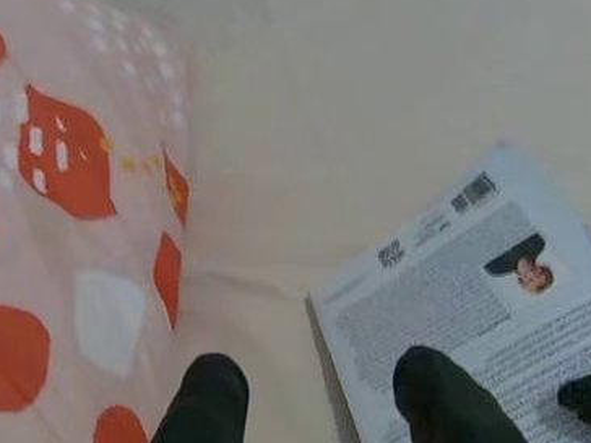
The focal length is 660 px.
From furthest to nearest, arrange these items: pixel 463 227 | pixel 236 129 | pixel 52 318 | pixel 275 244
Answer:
pixel 236 129 → pixel 275 244 → pixel 463 227 → pixel 52 318

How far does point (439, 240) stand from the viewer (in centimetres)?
36.2

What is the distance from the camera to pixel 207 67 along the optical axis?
0.576 meters

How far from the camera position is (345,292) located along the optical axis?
14.81 inches

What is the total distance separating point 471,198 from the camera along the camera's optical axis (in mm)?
369

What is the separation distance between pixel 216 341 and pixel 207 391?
298 mm

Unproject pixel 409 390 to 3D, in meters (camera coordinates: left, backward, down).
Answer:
(-0.017, -0.097, 0.025)

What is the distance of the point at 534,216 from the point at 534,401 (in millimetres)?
101

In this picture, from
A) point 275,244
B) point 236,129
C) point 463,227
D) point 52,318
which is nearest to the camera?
point 52,318

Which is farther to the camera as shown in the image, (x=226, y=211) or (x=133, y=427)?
(x=226, y=211)

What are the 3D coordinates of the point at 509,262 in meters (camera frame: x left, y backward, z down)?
(-0.103, -0.325, 0.020)

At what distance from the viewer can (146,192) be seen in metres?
0.396

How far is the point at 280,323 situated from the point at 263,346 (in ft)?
0.055

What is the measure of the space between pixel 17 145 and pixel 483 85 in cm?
30.8

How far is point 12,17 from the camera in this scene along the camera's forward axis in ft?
1.337

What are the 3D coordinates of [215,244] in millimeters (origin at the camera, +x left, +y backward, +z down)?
(53, -438, 15)

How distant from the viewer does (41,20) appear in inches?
16.77

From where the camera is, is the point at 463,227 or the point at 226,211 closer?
the point at 463,227

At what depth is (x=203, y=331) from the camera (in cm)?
38.9

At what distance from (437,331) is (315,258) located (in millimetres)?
104

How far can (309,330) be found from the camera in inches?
14.58

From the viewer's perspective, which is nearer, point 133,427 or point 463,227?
point 133,427

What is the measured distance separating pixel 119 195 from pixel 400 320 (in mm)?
169
